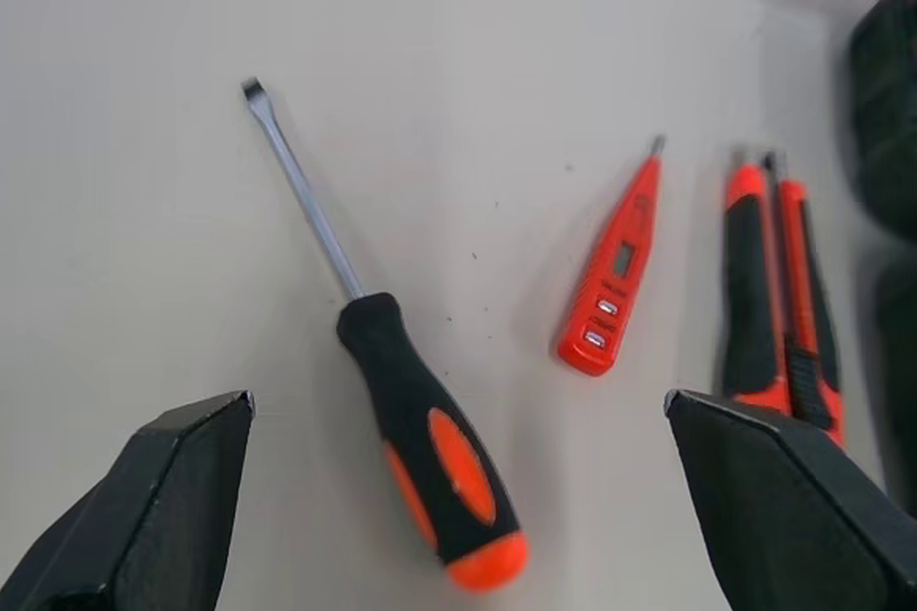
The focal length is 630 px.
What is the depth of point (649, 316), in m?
0.20
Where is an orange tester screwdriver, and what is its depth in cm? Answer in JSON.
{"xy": [592, 332], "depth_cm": 18.6}
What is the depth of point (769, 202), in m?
0.22
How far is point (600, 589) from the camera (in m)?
0.16
